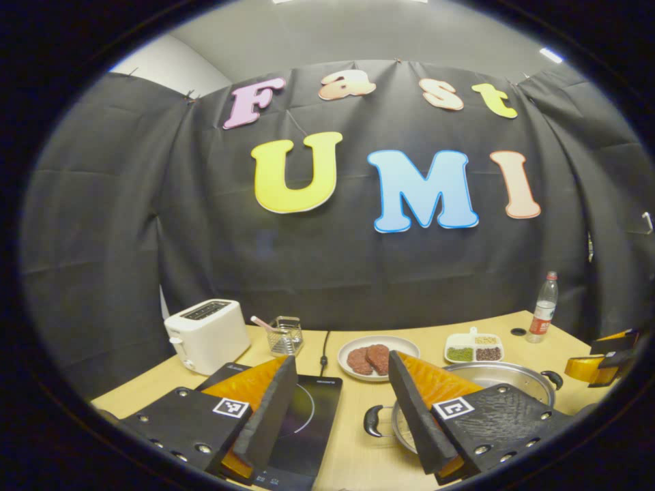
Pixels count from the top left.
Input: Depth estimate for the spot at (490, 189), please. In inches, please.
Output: 23.9 inches or so.
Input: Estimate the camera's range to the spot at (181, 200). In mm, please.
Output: That's 812 millimeters.
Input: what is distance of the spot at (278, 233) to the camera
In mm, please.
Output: 750 millimeters from the camera.
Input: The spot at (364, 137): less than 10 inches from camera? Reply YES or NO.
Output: NO.
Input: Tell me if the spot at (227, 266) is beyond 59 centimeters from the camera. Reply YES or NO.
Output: YES.
